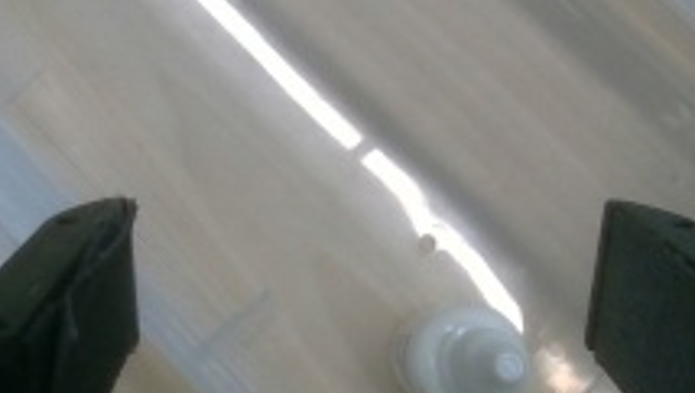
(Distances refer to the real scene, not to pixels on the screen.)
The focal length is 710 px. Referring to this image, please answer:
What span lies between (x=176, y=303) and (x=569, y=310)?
0.438 feet

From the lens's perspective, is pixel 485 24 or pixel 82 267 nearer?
pixel 82 267

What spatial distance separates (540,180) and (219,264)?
0.116 meters

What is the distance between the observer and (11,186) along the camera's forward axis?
0.141 metres

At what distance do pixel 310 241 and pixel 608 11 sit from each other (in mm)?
138

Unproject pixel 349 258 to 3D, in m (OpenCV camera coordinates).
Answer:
(0.000, 0.021, 0.243)

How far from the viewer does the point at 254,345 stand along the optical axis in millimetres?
236

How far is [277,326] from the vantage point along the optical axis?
23.8 cm

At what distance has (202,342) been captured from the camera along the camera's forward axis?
235 mm

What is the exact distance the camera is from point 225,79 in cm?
25.1

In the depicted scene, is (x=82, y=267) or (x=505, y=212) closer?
(x=82, y=267)

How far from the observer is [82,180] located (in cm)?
24.2

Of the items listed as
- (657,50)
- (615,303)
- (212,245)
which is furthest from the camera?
(657,50)

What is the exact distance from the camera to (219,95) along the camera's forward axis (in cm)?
25.0

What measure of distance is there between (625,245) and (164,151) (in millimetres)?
181

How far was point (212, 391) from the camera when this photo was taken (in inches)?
9.17

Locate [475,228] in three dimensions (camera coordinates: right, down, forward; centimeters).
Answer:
(4.4, 1.1, 24.8)

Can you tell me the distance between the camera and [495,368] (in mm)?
240

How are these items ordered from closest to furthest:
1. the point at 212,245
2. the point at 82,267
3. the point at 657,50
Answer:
the point at 82,267 → the point at 212,245 → the point at 657,50

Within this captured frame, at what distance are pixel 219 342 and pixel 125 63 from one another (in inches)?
4.13

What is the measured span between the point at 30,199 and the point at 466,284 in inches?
5.93

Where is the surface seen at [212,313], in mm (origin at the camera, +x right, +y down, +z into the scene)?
(-46, 40, 237)

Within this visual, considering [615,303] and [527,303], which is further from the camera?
[527,303]
